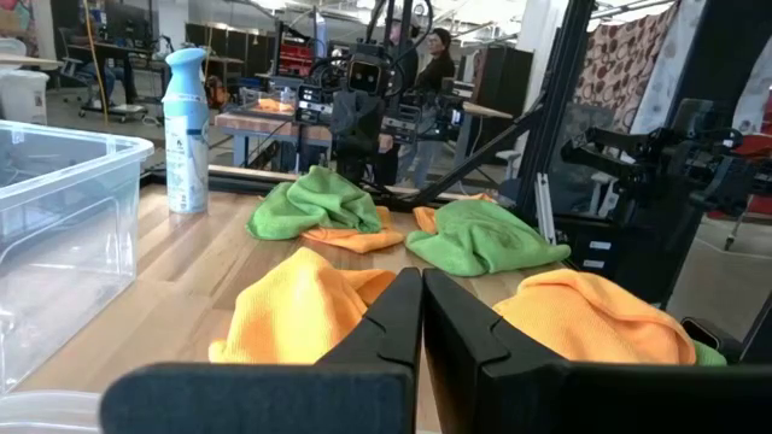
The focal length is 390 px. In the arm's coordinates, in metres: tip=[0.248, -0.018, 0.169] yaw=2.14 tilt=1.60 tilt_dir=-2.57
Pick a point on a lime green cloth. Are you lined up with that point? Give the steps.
Lime green cloth: at (708, 356)
Going straight down, the gripper lands: below the picture
Error right in the picture ≈ 0.303 m
Error up in the picture ≈ 0.203 m
Picture right, in the arm's axes = (cos(yaw), sin(yaw)) = (cos(2.14), sin(2.14)) = (-0.539, 0.842)
Picture up, in the arm's axes = (-sin(yaw), cos(yaw)) = (-0.842, -0.539)
Move = error right × picture right + error up × picture up = 0.303 × (-0.539, 0.842) + 0.203 × (-0.842, -0.539) = (-0.334, 0.146) m
New position = tip + move = (0.248, -0.018) + (-0.334, 0.146) = (-0.086, 0.128) m
Length of the move = √((-0.334)² + 0.146²) = 0.365 m
Lined up (within 0.02 m)? 0.365 ≥ 0.02, so no
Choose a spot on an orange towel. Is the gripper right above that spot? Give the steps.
Orange towel: at (580, 315)
Going straight down, the gripper lands: below the picture
Error right in the picture ≈ 0.184 m
Error up in the picture ≈ 0.218 m
Picture right, in the arm's axes = (cos(yaw), sin(yaw)) = (cos(2.14), sin(2.14)) = (-0.539, 0.842)
Picture up, in the arm's axes = (-sin(yaw), cos(yaw)) = (-0.842, -0.539)
Move = error right × picture right + error up × picture up = 0.184 × (-0.539, 0.842) + 0.218 × (-0.842, -0.539) = (-0.283, 0.037) m
New position = tip + move = (0.248, -0.018) + (-0.283, 0.037) = (-0.035, 0.019) m
Length of the move = √((-0.283)² + 0.037²) = 0.285 m
Lined up (within 0.02 m)? 0.285 ≥ 0.02, so no
